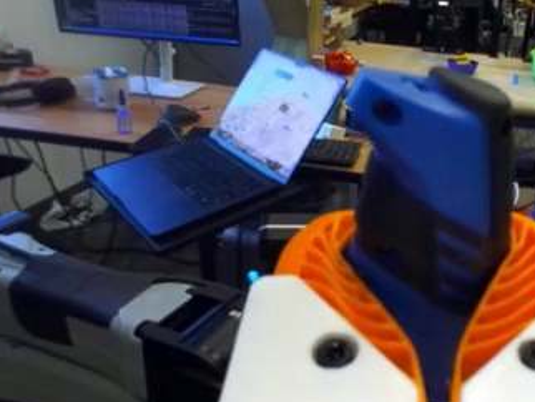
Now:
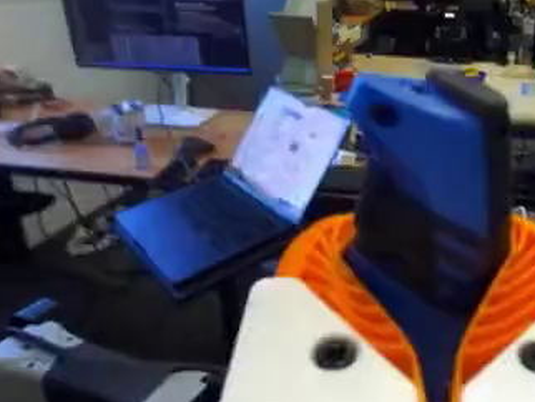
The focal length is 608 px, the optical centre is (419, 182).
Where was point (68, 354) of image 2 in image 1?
[39, 262]
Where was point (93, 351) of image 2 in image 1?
[67, 260]
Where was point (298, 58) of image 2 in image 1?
[288, 39]
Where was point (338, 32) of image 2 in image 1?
[329, 14]
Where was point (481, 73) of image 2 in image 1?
[472, 62]
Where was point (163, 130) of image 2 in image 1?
[147, 98]
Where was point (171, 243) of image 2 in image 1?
[153, 197]
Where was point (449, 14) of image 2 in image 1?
[442, 2]
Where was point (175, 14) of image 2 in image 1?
out of view
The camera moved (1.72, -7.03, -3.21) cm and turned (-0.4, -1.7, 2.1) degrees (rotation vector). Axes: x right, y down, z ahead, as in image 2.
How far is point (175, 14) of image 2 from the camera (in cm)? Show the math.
Match in image 1: out of view, so can't triangulate
Depth by eye ≈ 184.3 cm
